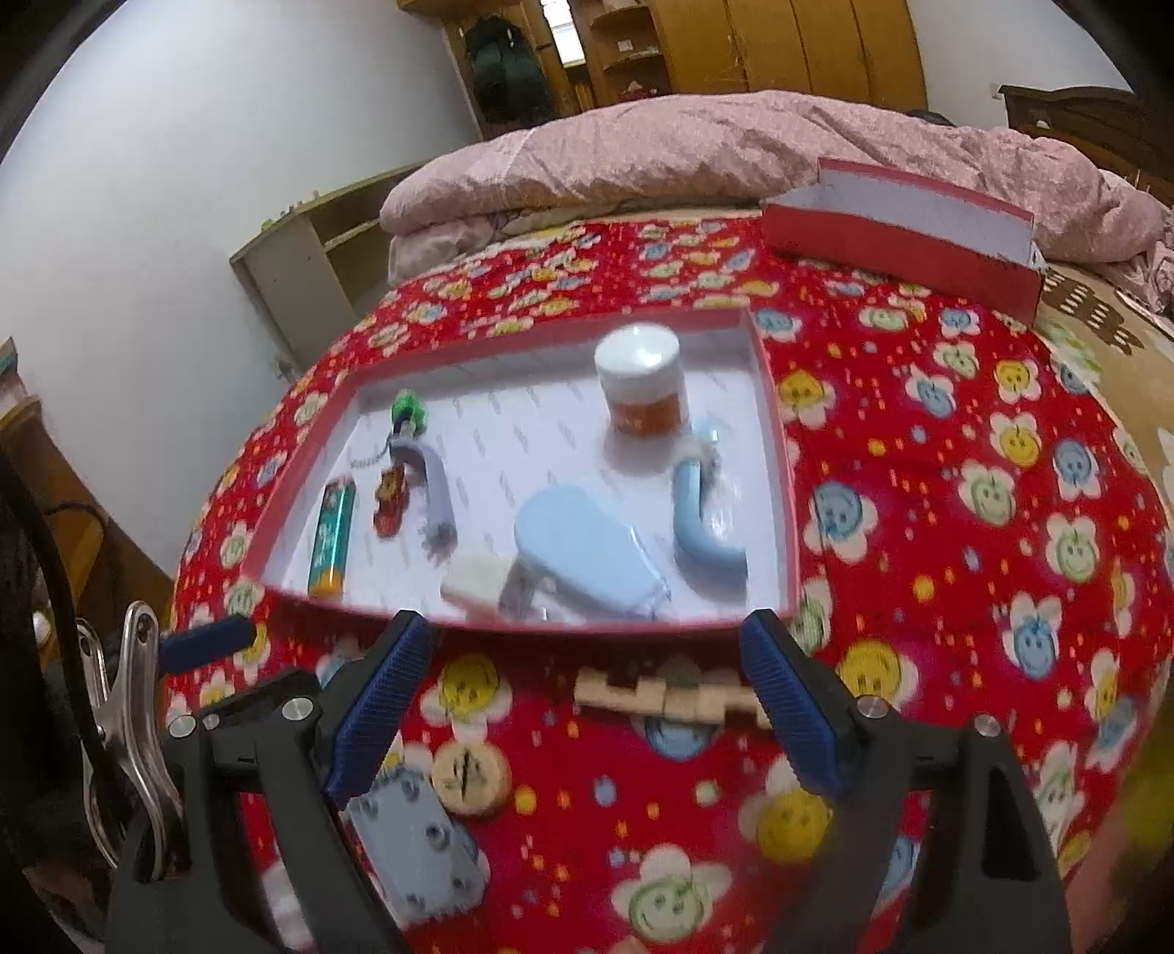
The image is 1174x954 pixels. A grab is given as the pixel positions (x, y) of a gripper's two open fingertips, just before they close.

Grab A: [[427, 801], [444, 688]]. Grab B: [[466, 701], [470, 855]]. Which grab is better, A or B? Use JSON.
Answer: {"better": "B", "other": "slips"}

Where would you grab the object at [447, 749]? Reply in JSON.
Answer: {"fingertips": [[477, 838], [478, 718]]}

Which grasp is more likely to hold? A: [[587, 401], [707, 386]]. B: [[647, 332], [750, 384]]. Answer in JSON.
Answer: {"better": "A", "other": "misses"}

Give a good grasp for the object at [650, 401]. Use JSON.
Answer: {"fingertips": [[587, 409], [705, 385]]}

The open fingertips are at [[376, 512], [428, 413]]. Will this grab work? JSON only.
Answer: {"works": false, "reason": "blocked"}

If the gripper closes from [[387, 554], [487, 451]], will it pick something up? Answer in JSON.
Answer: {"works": true}

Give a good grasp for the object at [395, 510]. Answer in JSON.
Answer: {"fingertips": [[425, 556], [444, 445]]}

